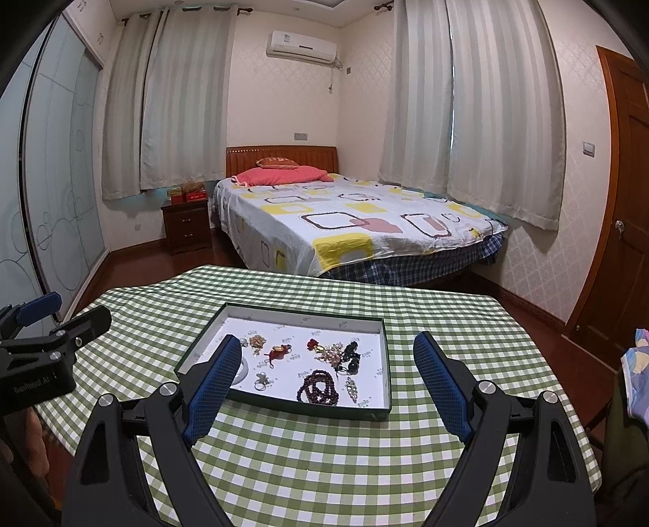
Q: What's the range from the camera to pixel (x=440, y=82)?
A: 139.2 cm
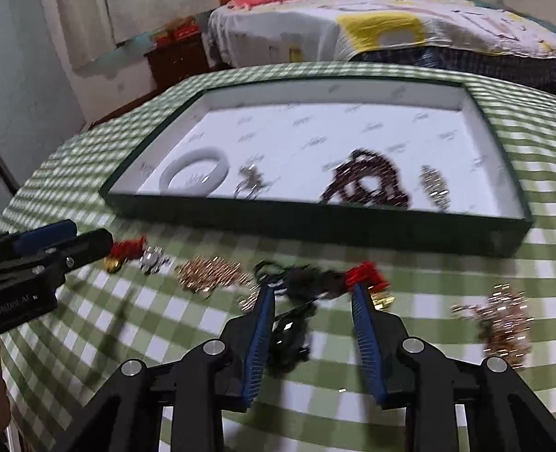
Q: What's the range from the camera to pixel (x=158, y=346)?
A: 14.9 cm
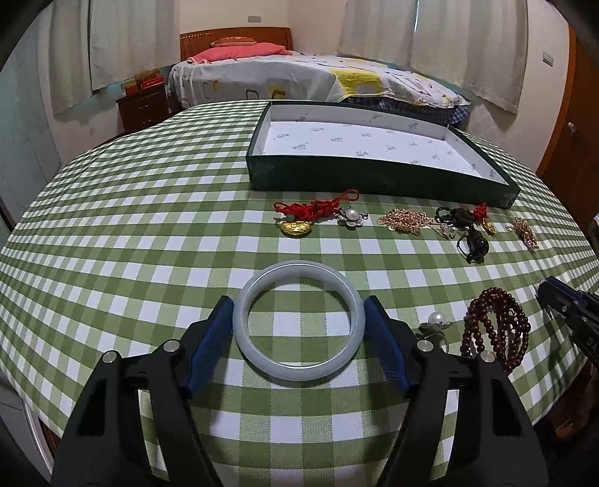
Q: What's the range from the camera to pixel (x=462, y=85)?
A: 103.9 cm
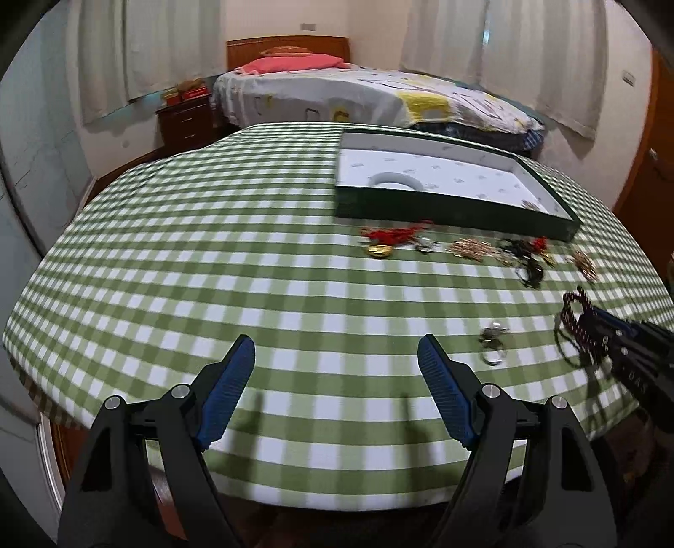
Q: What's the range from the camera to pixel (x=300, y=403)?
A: 13.3 cm
